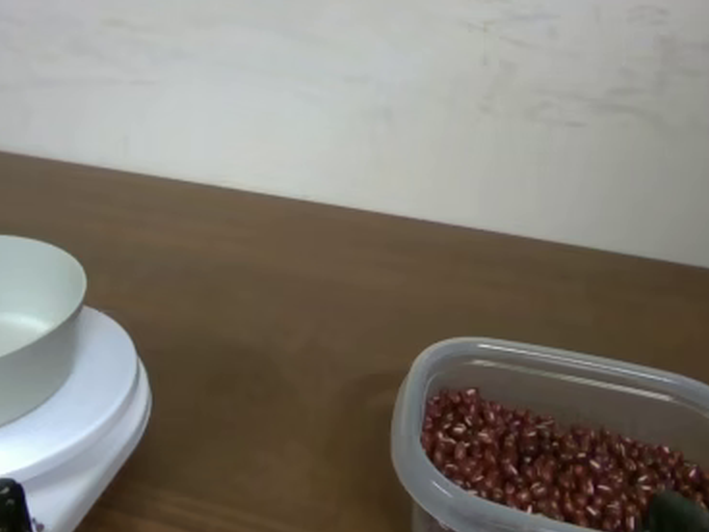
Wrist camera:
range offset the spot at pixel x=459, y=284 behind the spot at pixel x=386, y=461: 184 millimeters
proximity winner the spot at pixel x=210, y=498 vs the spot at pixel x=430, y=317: The spot at pixel x=210, y=498
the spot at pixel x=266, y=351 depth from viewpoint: 408 millimeters
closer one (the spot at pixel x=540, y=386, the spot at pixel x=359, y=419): The spot at pixel x=540, y=386
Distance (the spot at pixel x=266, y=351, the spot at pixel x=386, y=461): 116 millimeters
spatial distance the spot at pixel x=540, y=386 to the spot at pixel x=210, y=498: 170 millimeters
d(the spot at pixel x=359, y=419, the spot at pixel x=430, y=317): 131 millimeters
